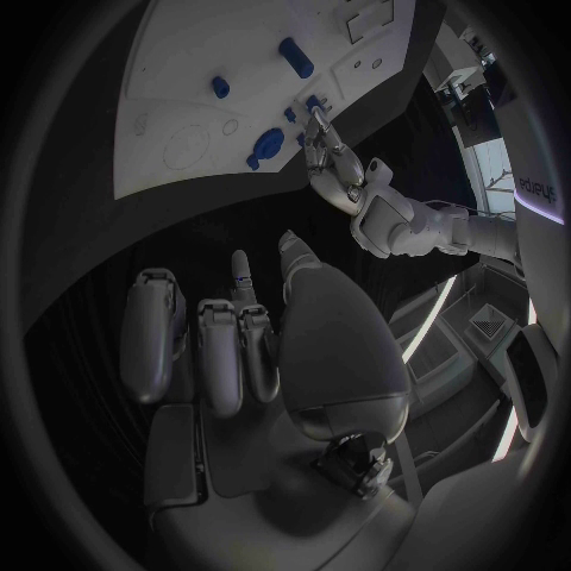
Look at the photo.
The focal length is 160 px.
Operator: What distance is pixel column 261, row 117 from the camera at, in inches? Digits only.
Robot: 7.3
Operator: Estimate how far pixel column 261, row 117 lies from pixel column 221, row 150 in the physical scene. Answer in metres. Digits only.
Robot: 0.071
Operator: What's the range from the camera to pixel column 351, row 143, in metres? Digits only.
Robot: 0.527
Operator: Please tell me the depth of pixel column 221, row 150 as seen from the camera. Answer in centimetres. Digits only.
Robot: 20.1
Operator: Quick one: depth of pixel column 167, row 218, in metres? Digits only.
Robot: 0.250
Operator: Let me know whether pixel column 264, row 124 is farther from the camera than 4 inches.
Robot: yes
